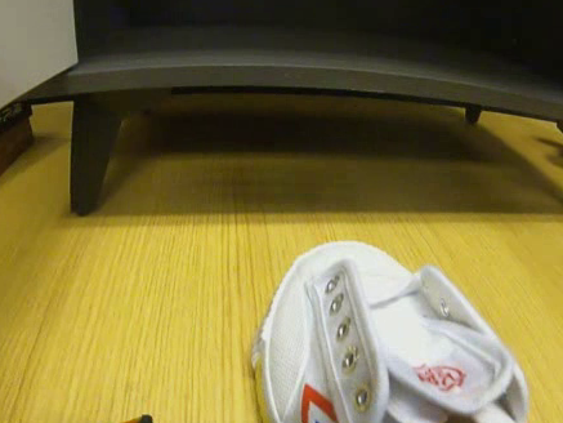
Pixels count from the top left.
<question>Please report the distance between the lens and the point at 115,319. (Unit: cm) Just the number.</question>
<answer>21.2</answer>
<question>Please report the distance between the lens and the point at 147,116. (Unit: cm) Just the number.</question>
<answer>47.5</answer>
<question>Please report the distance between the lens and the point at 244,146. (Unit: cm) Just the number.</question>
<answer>40.5</answer>
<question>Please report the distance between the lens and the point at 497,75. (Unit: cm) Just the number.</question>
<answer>30.6</answer>
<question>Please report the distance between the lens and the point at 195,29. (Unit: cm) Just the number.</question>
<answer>38.4</answer>
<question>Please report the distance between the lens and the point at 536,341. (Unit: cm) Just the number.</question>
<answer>20.6</answer>
